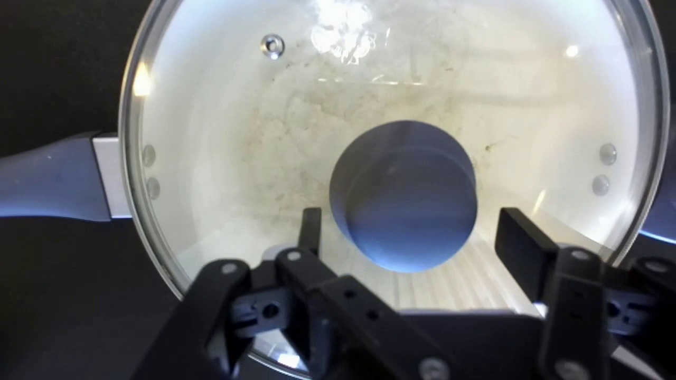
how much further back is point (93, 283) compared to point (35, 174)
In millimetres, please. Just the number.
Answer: 81
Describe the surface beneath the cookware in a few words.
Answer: A plain black surface
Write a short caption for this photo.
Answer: Robot gripper above a lidded pan
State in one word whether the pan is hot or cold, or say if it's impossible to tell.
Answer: Unknown
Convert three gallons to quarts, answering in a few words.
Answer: 12 quarts
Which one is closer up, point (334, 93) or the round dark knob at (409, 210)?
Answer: round dark knob at (409, 210)
